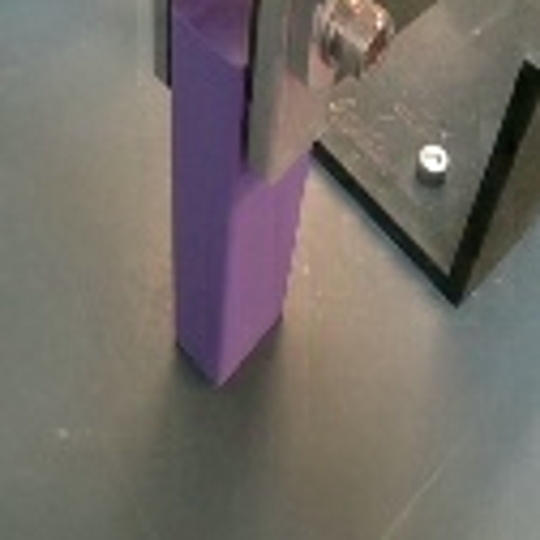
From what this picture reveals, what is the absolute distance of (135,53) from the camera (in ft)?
0.90

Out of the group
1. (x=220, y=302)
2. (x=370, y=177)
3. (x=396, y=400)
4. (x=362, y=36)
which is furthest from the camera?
(x=370, y=177)

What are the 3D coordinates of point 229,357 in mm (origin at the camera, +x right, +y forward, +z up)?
(-13, 206, -20)

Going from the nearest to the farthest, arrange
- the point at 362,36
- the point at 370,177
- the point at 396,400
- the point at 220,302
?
the point at 362,36 → the point at 220,302 → the point at 396,400 → the point at 370,177

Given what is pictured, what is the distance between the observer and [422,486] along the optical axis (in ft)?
0.66

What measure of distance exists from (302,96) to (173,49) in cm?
3.1

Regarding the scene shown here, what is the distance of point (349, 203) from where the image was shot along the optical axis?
0.804 ft

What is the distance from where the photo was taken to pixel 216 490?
0.19 metres

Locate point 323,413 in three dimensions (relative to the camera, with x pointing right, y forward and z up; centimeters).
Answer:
(1.6, 20.8, -3.2)

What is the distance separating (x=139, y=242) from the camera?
23.1 centimetres

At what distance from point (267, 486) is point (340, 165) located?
0.09 m

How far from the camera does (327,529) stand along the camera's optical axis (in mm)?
192

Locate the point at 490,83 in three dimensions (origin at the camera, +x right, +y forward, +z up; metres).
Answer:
(0.085, 0.267, 0.054)

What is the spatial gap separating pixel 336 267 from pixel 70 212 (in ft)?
0.31

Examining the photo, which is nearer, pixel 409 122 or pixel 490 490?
pixel 490 490

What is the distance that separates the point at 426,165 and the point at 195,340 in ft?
0.31

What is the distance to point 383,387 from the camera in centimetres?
21.3

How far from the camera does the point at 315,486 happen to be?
0.20 metres

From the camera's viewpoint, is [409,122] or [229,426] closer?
[229,426]

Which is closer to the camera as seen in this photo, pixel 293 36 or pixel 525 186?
pixel 293 36

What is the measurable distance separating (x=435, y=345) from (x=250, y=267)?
0.223 feet

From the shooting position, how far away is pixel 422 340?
0.728ft

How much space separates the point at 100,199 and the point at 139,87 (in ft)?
0.15
